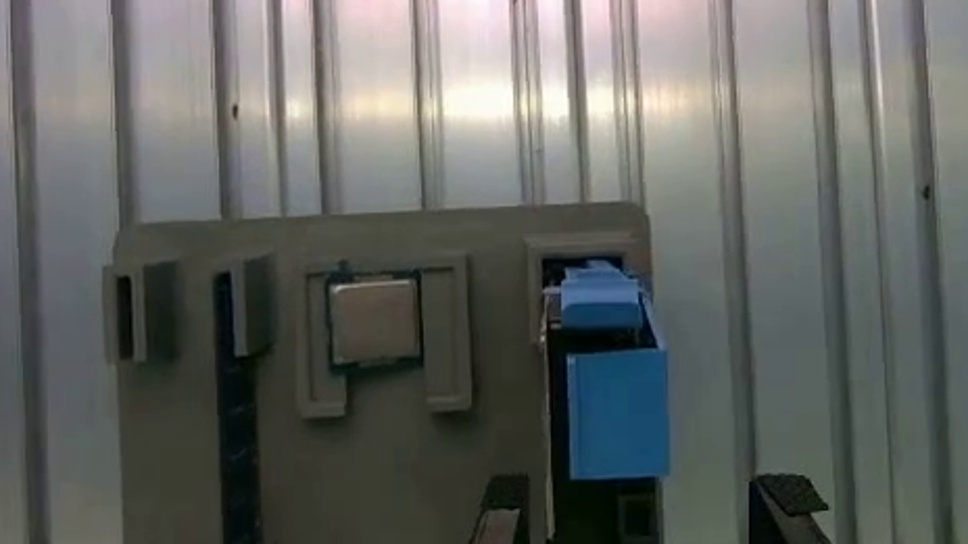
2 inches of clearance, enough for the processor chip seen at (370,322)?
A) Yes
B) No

A

